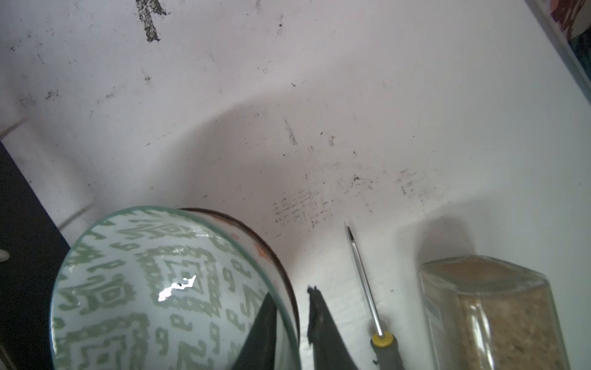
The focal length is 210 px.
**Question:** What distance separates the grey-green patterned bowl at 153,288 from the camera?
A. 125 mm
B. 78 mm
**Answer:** A

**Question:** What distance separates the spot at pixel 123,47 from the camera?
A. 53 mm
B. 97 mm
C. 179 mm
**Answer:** C

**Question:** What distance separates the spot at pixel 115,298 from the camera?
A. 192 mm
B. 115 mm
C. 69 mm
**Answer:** B

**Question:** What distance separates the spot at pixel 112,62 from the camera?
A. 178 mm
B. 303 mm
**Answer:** A

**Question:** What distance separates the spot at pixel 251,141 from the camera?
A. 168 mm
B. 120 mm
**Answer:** A

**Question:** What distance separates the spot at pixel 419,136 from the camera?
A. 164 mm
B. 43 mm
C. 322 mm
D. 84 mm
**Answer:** A

